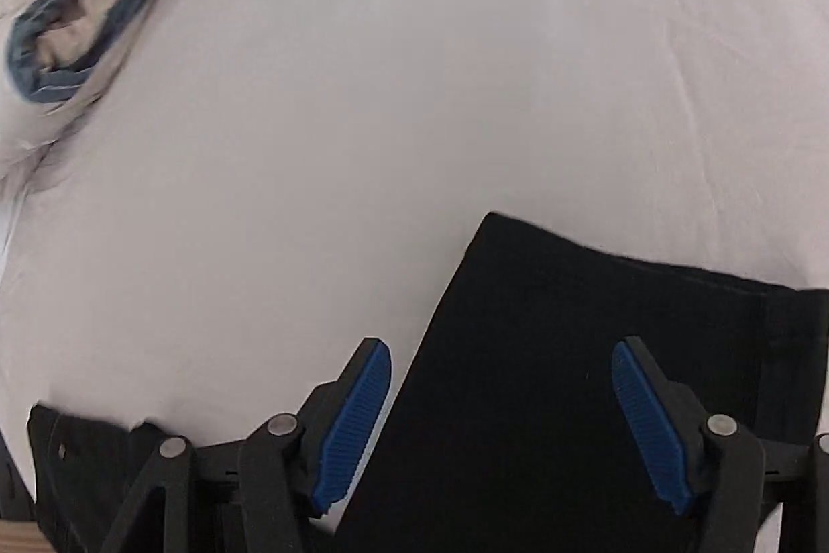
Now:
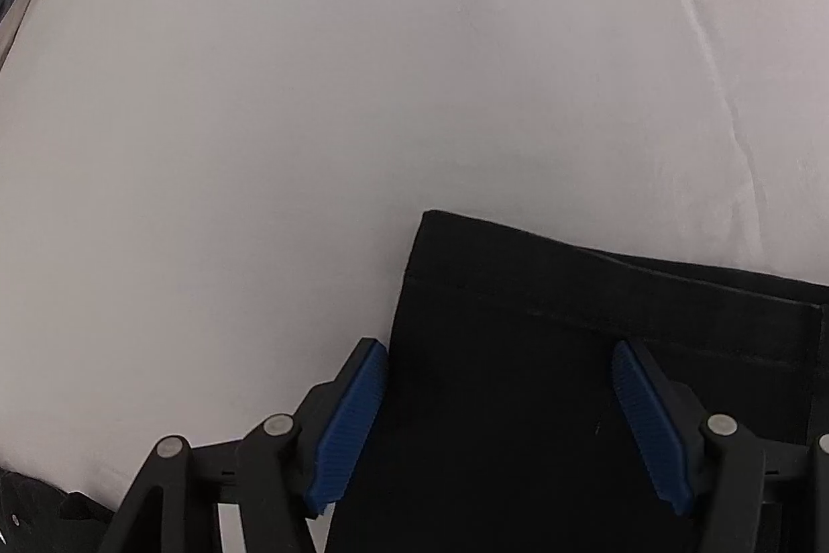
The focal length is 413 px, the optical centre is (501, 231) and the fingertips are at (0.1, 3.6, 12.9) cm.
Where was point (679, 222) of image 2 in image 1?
[656, 237]
